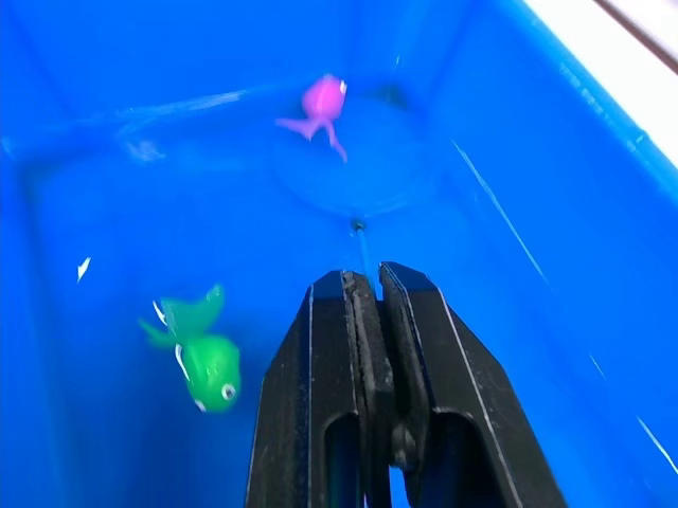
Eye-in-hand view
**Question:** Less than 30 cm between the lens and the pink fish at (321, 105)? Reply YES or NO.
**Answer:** YES.

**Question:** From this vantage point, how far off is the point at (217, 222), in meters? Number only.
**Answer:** 0.164

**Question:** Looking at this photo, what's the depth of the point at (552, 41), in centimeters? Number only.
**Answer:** 13.6

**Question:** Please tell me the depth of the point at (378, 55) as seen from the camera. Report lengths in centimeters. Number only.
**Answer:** 18.2

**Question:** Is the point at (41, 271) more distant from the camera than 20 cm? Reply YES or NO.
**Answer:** NO.

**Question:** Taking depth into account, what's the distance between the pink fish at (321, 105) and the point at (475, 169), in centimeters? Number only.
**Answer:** 7.2

